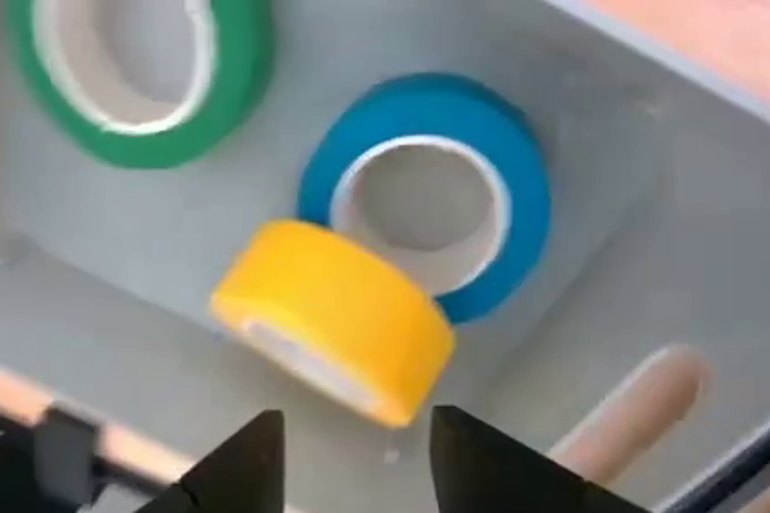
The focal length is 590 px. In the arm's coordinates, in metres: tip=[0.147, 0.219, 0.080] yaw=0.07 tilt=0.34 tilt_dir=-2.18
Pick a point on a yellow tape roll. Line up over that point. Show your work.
Yellow tape roll: pixel (334, 318)
Spot straight below the gripper: (378, 315)
Error right in the picture ≈ -0.010 m
Error up in the picture ≈ 0.001 m
Picture right, in the arm's axes = (cos(yaw), sin(yaw)) = (cos(0.07), sin(0.07)) = (0.998, 0.070)
Picture up, in the arm's axes = (-sin(yaw), cos(yaw)) = (-0.070, 0.998)
Move = error right × picture right + error up × picture up = -0.010 × (0.998, 0.070) + 0.001 × (-0.070, 0.998) = (-0.010, 0.000) m
Goal = tip + move = (0.147, 0.219) + (-0.010, 0.000) = (0.137, 0.219) m
Distance to move = √((-0.010)² + 0.000²) = 0.010 m
Lined up to begin with (within 0.02 m)? 0.010 < 0.02, so yes
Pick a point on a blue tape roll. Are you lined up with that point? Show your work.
Blue tape roll: pixel (430, 182)
Spot straight below the gripper: (378, 315)
Error right in the picture ≈ 0.008 m
Error up in the picture ≈ 0.015 m
Picture right, in the arm's axes = (cos(yaw), sin(yaw)) = (cos(0.07), sin(0.07)) = (0.998, 0.070)
Picture up, in the arm's axes = (-sin(yaw), cos(yaw)) = (-0.070, 0.998)
Move = error right × picture right + error up × picture up = 0.008 × (0.998, 0.070) + 0.015 × (-0.070, 0.998) = (0.007, 0.016) m
Goal = tip + move = (0.147, 0.219) + (0.007, 0.016) = (0.154, 0.235) m
Distance to move = √(0.007² + 0.016²) = 0.017 m
Lined up (within 0.02 m)? 0.017 < 0.02, so yes
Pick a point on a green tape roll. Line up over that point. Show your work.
Green tape roll: pixel (144, 67)
Spot straight below the gripper: (378, 315)
Error right in the picture ≈ -0.078 m
Error up in the picture ≈ 0.042 m
Picture right, in the arm's axes = (cos(yaw), sin(yaw)) = (cos(0.07), sin(0.07)) = (0.998, 0.070)
Picture up, in the arm's axes = (-sin(yaw), cos(yaw)) = (-0.070, 0.998)
Move = error right × picture right + error up × picture up = -0.078 × (0.998, 0.070) + 0.042 × (-0.070, 0.998) = (-0.081, 0.036) m
Goal = tip + move = (0.147, 0.219) + (-0.081, 0.036) = (0.066, 0.255) m
Distance to move = √((-0.081)² + 0.036²) = 0.089 m
Lined up to begin with (within 0.02 m)? 0.089 ≥ 0.02, so no
